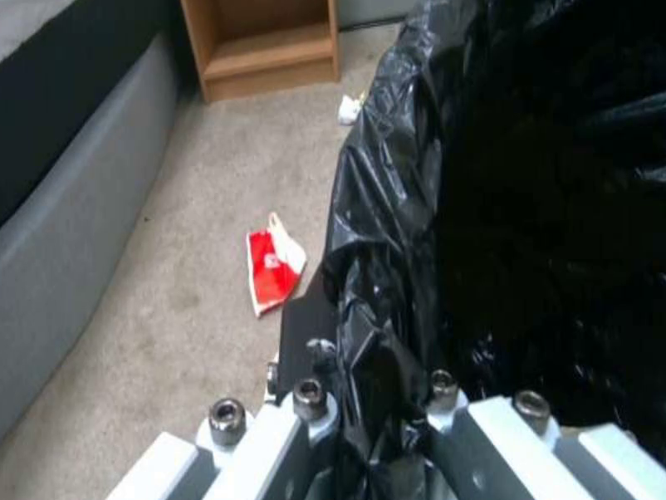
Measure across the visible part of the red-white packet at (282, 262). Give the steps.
Actual size: about 9.6 cm
Edges: (248, 265), (305, 261)
Size in pixels = sqrt((305 - 248)^2 + (265 - 261)^2) = 57 px
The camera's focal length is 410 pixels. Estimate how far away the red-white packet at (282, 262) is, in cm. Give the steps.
Depth = focal length * actual size / size in pixels = 410 * 9.6 / 57 = 69.1 cm
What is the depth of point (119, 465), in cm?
53.8
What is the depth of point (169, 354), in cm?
63.6
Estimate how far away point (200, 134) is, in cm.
105.8
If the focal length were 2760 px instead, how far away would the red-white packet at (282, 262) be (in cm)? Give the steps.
Depth = focal length * actual size / size in pixels = 2760 * 9.6 / 57 = 464.8 cm
